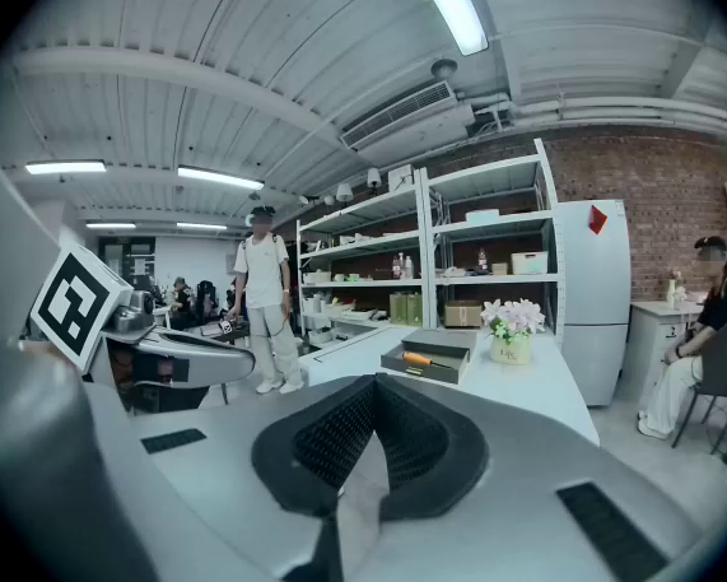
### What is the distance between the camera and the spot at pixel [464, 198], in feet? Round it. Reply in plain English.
Its depth is about 6ft.

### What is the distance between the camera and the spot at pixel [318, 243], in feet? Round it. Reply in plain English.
Its depth is about 9ft.

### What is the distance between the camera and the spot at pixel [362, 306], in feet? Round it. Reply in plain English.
Its depth is about 9ft.

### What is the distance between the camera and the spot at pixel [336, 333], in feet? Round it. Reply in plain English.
Its depth is about 7ft.

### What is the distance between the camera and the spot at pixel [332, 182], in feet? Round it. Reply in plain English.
Its depth is about 11ft.

